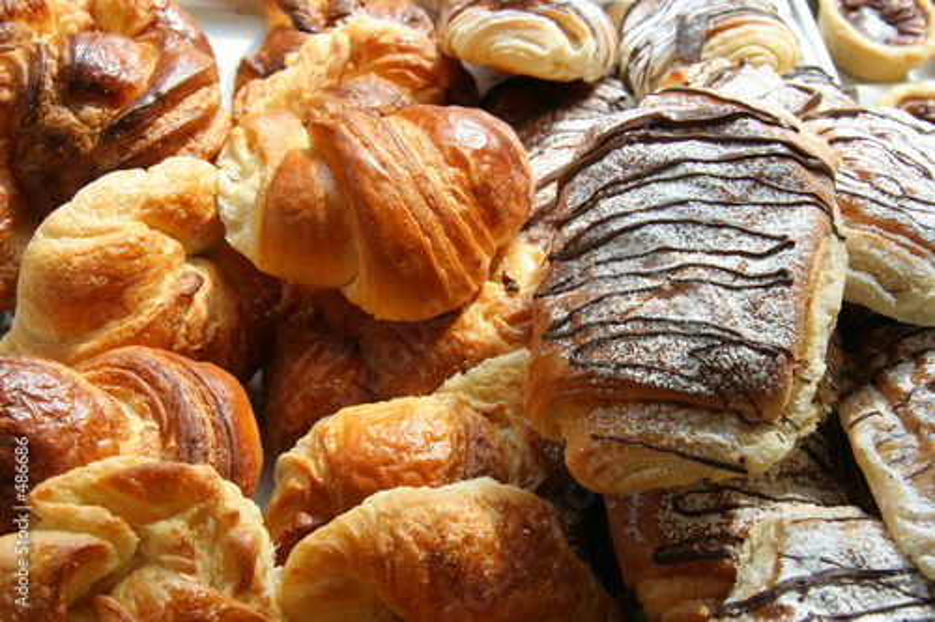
**If I'm looking through this camera, how far away is the baked good at column 689, row 294? A rough figure will do. Answer in a sentence.**
Seen from the camera, the baked good at column 689, row 294 lies at a depth of 0.33 metres.

**How wide is the baked good at column 689, row 294, so I know how far to open the claw? A rough figure will do. Answer in a sentence.**
Edge to edge, the baked good at column 689, row 294 spans 0.08 metres.

